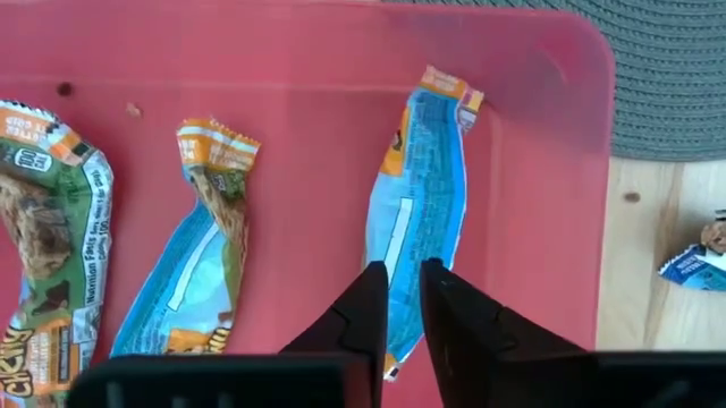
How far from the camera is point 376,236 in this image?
14.8 cm

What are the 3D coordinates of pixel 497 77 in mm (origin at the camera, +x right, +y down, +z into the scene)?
(51, -51, 143)

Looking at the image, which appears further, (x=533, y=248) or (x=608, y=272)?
(x=608, y=272)

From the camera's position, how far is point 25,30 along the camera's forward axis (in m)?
0.145

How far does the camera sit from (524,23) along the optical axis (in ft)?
0.356

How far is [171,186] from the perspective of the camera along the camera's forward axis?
0.546 feet

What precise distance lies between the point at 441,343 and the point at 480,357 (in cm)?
2.2

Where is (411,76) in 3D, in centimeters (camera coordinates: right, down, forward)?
(2.0, -5.7, 15.9)

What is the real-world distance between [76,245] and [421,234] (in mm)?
140

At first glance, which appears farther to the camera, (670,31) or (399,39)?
(670,31)

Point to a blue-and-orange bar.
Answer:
(414, 194)

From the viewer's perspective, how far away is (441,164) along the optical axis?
140 mm

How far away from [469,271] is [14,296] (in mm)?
211

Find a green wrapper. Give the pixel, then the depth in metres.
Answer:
(41,245), 0.139 metres

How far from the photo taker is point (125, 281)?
167 millimetres

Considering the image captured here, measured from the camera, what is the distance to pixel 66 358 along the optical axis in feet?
0.490

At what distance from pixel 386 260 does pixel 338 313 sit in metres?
0.074

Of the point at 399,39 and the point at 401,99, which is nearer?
the point at 399,39

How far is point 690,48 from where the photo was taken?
174 mm
